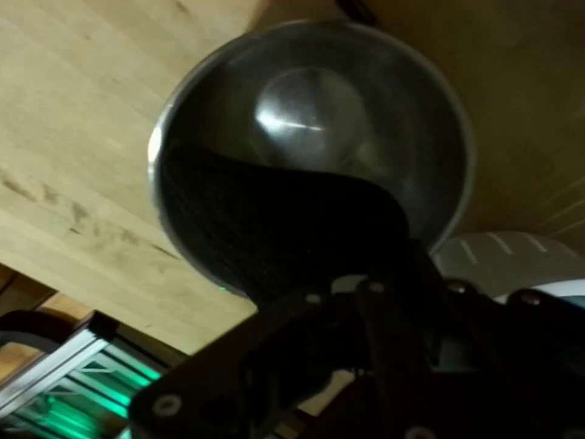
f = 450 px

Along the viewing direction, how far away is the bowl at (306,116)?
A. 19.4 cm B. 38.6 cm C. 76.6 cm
B. 38.6 cm
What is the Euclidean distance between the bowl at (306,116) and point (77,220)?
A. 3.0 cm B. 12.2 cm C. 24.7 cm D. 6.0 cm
C. 24.7 cm
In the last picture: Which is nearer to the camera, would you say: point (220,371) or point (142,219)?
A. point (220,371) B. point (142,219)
A. point (220,371)
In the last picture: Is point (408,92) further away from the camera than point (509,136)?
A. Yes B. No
B. No
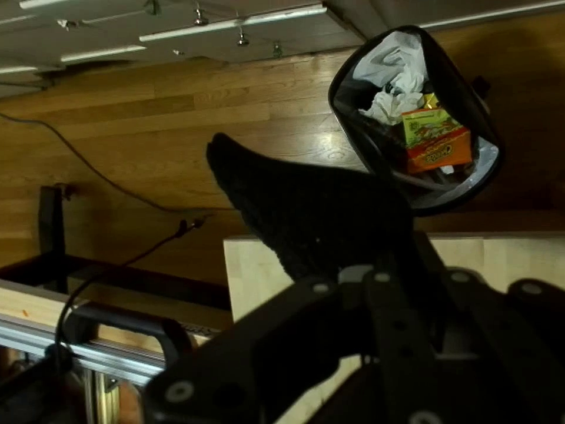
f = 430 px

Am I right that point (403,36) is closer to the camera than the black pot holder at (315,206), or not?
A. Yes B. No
B. No
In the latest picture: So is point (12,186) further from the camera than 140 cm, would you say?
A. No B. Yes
B. Yes
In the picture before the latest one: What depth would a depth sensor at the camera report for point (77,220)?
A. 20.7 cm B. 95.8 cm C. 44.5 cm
C. 44.5 cm
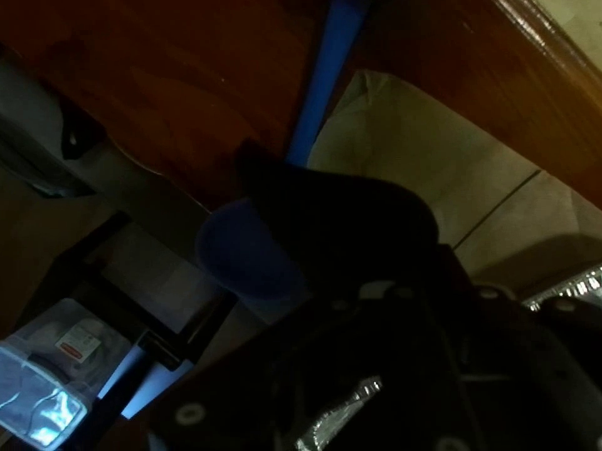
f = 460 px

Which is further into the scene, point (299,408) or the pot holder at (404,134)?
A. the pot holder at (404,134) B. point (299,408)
A. the pot holder at (404,134)
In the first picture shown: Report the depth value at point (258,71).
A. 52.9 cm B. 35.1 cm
B. 35.1 cm
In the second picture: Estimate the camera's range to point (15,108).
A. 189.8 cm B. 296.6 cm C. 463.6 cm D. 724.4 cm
A. 189.8 cm
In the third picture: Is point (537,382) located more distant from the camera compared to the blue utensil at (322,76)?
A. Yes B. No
B. No
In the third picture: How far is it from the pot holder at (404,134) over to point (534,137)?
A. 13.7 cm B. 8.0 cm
B. 8.0 cm
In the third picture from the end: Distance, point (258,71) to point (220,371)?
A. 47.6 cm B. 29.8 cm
B. 29.8 cm
